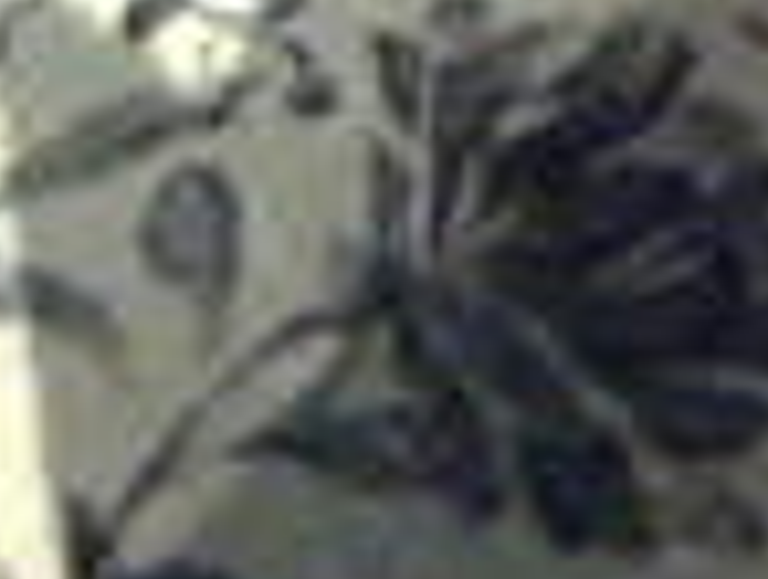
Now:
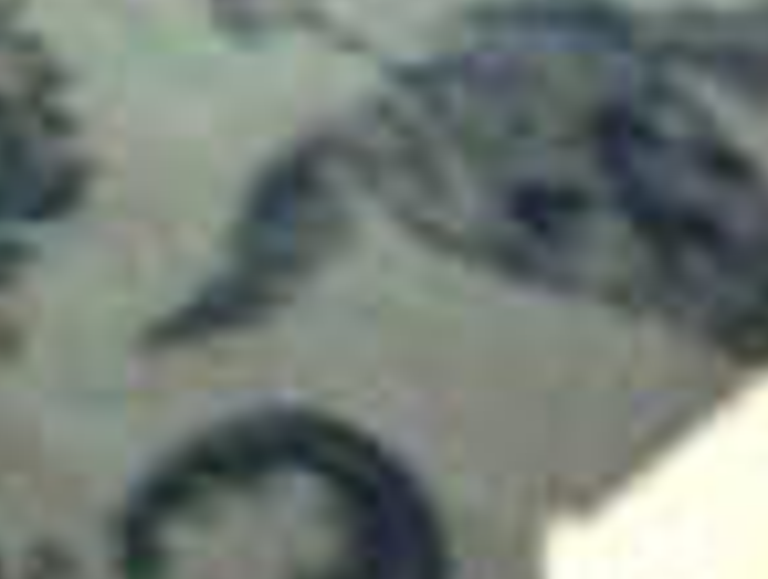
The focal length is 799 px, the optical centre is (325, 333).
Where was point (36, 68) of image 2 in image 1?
[742, 158]
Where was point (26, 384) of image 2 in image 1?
out of view
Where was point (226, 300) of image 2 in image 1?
out of view
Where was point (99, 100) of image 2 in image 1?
out of view
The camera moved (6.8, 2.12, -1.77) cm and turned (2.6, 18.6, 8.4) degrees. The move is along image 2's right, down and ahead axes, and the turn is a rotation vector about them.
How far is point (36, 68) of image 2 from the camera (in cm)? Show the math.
Same point in image 1: (742, 158)
Lens distortion: too large to triangulate
Depth ~ 13.0 cm
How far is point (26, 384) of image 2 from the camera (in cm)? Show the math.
Same point in image 1: out of view, so can't triangulate
Depth ~ 10.6 cm
